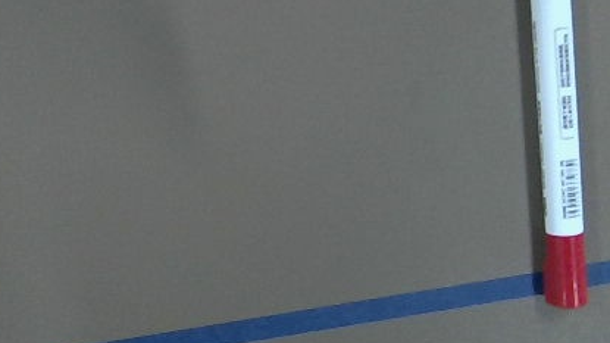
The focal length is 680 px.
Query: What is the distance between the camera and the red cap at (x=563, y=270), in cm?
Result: 29.0cm
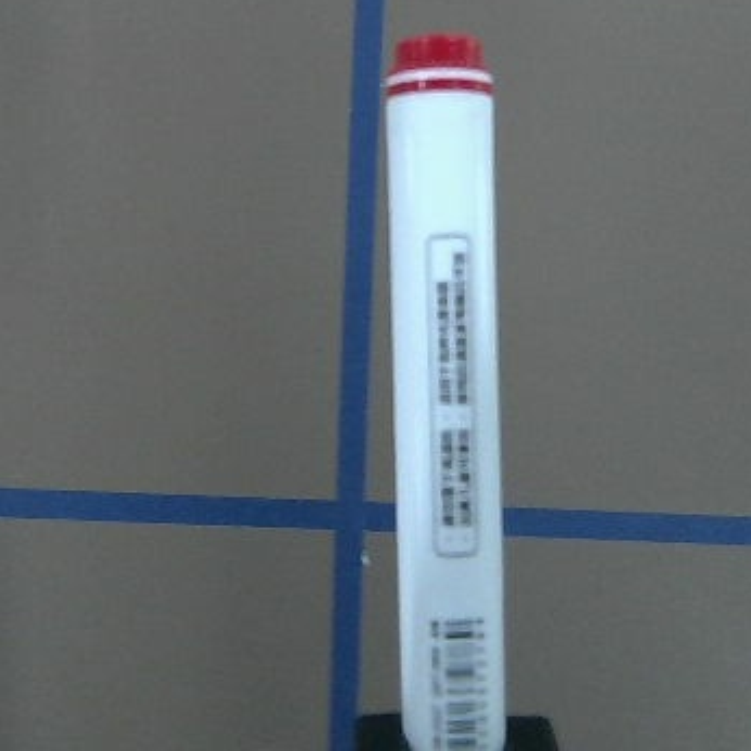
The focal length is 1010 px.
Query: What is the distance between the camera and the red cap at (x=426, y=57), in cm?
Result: 13.9cm
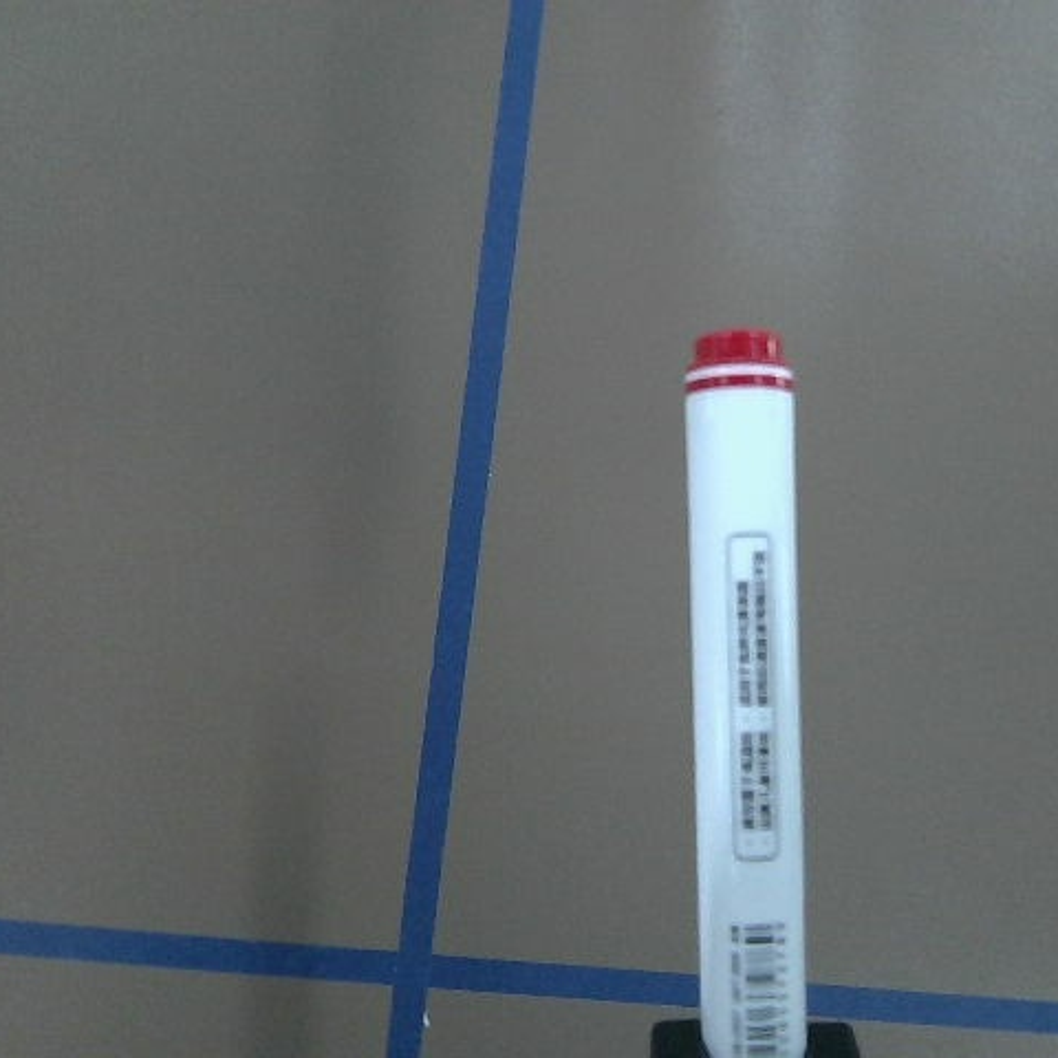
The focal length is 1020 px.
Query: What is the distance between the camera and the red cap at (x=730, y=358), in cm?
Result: 13.6cm
